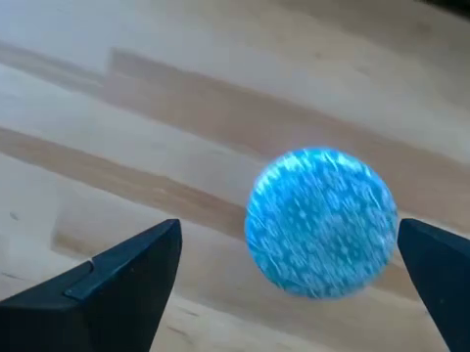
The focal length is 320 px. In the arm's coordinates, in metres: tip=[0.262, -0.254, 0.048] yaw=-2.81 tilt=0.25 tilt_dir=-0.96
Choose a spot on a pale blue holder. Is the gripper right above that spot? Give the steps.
Pale blue holder: at (321, 222)
Going straight down, the gripper lands at: (296, 219)
Offset right in the picture ≈ 0.010 m
Offset up in the picture ≈ -0.001 m
Picture right, in the arm's axes = (cos(yaw), sin(yaw)) = (cos(-2.81), sin(-2.81)) = (-0.946, -0.326)
Picture up, in the arm's axes = (-sin(yaw), cos(yaw)) = (0.326, -0.946)
Move = offset right × picture right + offset up × picture up = 0.010 × (-0.946, -0.326) + (-0.001) × (0.326, -0.946) = (-0.010, -0.002) m
Target = tip + move = (0.262, -0.254) + (-0.010, -0.002) = (0.252, -0.256) m
Length of the move = √((-0.010)² + (-0.002)²) = 0.010 m
Lined up (within 0.02 m)? 0.010 < 0.02, so yes
